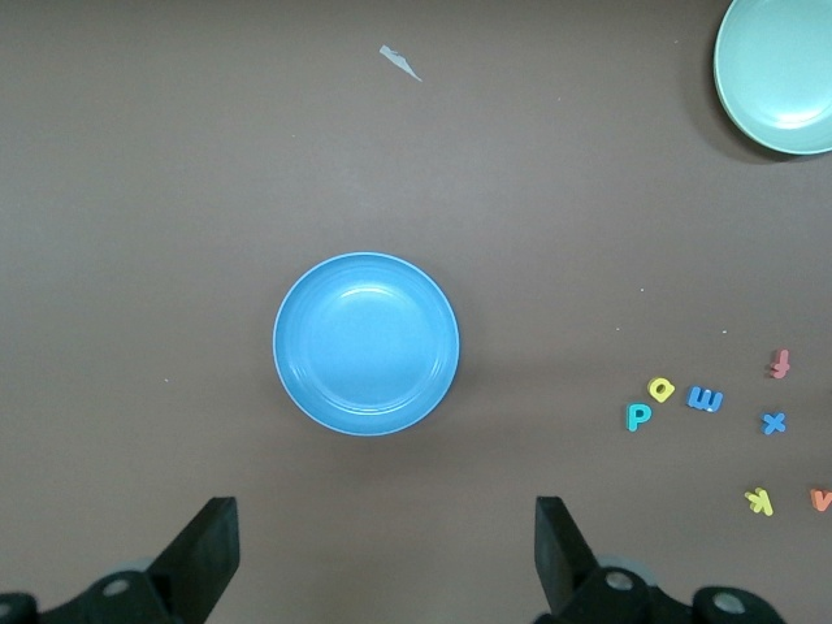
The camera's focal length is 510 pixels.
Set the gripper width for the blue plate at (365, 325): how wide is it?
196 millimeters
